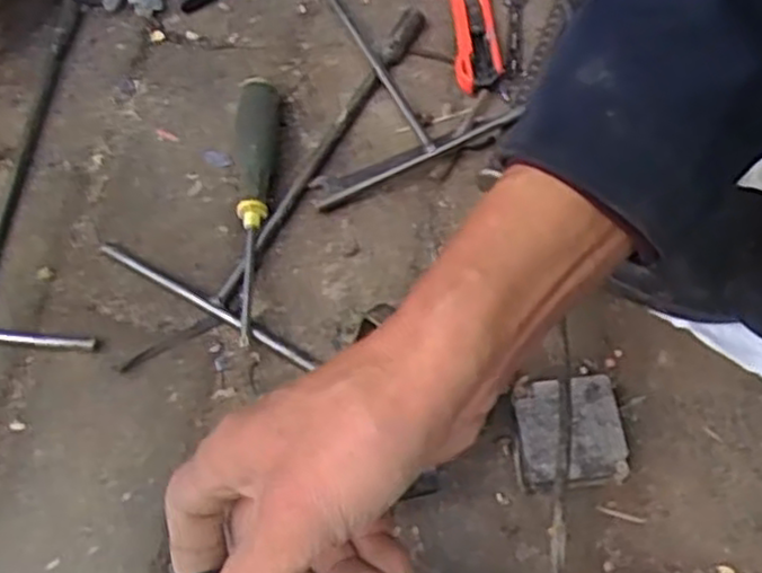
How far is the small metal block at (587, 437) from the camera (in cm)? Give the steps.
Edges: (572, 377), (585, 485)
True size parallel to the image plane: about 6.6 cm
Apparent size = sqrt((585 - 572)^2 + (485 - 377)^2) = 109 px
Focal length: about 810 px
Distance = focal length * true size / apparent size = 810 * 6.6 / 109 = 49.0 cm
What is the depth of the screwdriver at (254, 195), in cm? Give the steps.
Edges: (247, 79), (247, 345)
True size parallel to the image plane: about 18.6 cm
Apparent size = 345 - 79 = 266 px
Distance = focal length * true size / apparent size = 810 * 18.6 / 266 = 56.6 cm
